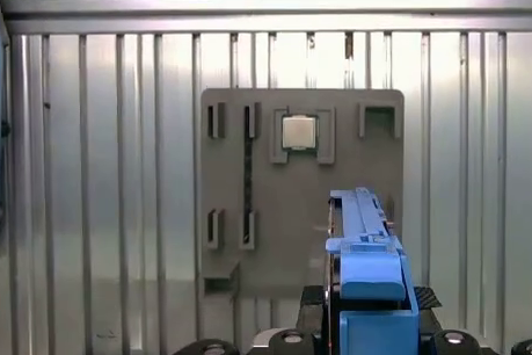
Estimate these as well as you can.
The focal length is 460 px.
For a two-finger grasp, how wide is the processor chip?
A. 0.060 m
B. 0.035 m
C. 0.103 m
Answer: B
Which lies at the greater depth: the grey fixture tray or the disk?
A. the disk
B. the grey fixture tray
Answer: B
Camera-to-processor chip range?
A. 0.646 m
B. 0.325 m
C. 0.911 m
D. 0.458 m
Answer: D
